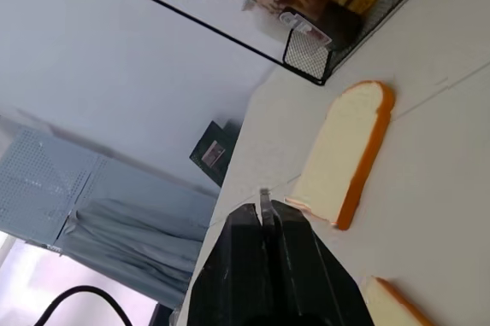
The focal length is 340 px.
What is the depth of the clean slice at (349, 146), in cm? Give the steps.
True span: about 12.9 cm
Edges: (316, 216), (380, 82)
Apparent span = sqrt((380 - 316)^2 + (216 - 82)^2) = 148 px
Depth = focal length * true span / apparent span = 340 * 12.9 / 148 = 29.6 cm
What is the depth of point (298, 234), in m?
0.074
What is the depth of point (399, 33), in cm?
31.8
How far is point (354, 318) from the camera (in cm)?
6.0
